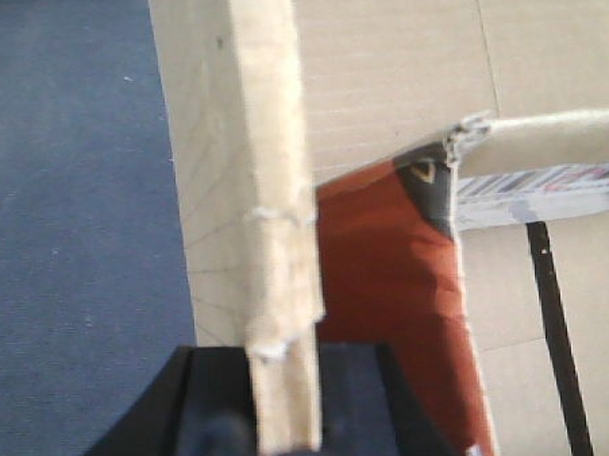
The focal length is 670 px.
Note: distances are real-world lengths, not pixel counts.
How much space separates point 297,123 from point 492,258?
228mm

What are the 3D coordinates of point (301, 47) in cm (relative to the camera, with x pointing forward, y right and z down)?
(28.9, -0.1, -7.9)

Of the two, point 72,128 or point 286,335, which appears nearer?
point 286,335

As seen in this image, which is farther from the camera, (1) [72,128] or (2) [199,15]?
(1) [72,128]

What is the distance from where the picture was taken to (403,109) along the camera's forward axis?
0.959 ft

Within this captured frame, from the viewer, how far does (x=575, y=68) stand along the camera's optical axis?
0.317 m

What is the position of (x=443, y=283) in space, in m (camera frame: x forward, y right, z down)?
(0.137, 0.028, 0.011)

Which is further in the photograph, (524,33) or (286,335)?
(524,33)

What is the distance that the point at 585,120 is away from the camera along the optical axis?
156 millimetres

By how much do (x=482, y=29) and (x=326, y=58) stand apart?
7.7 centimetres

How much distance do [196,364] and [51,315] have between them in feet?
1.553

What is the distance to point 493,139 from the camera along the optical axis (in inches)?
5.60

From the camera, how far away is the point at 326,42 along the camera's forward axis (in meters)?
0.291

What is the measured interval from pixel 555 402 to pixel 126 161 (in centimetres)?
42.4

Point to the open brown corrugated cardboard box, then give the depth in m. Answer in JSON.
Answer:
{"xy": [238, 107], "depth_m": 0.087}

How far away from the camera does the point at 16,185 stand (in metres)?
0.568

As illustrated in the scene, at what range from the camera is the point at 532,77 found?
31.1cm

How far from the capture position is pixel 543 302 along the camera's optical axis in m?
0.301
